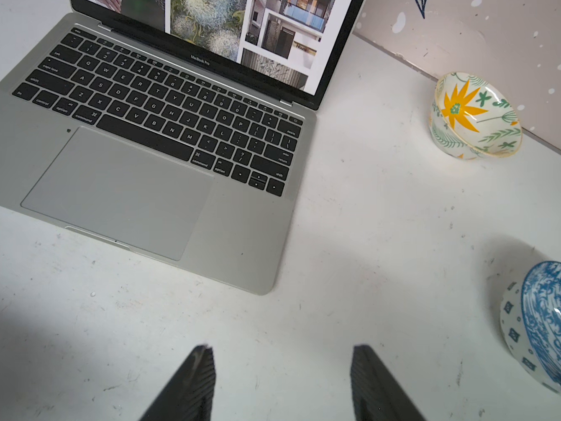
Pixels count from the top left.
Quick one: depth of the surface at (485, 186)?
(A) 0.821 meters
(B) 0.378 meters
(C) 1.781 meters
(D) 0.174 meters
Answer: B
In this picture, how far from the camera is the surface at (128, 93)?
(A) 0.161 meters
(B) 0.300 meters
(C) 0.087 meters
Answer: B
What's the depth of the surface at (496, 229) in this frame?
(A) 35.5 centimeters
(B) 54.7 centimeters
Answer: A
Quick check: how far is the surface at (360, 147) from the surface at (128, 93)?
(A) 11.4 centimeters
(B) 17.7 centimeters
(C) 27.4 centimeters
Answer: C
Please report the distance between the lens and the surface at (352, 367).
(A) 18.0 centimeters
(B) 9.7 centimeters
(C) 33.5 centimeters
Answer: B
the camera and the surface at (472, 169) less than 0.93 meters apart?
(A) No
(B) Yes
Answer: B
